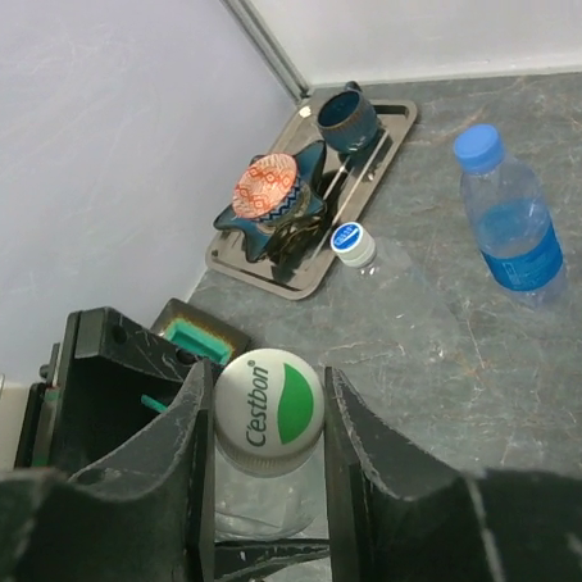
Would a hand coming straight in from the right edge of the frame pass the very short bottle located at 353,244's horizontal position before reaching the blue-labelled bottle located at 510,228's?
A. no B. yes
Answer:
A
After mirroring the image horizontally, which of the two has the smaller x coordinate, the very short bottle located at 353,244 or the blue-labelled bottle located at 510,228?
A. the very short bottle B. the blue-labelled bottle
Answer:
B
